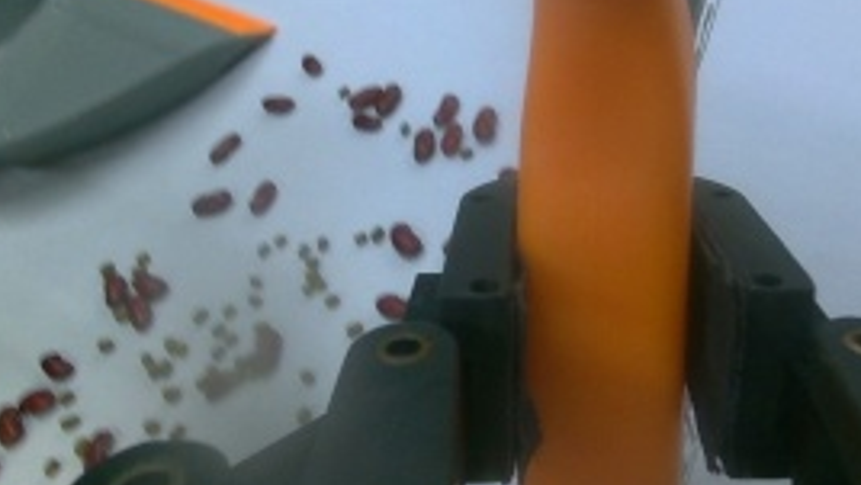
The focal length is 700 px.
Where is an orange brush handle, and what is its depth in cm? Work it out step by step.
Pixel: (605, 175)
Endpoints: (519, 194), (689, 189)
Apparent size = sqrt((689 - 519)**2 + (194 - 189)**2) = 170 px
True size ~ 2.1 cm
Depth = focal length * true size / apparent size = 700 * 2.1 / 170 = 8.6 cm
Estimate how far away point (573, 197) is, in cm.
8.2
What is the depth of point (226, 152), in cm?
30.4
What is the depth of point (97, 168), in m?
0.318
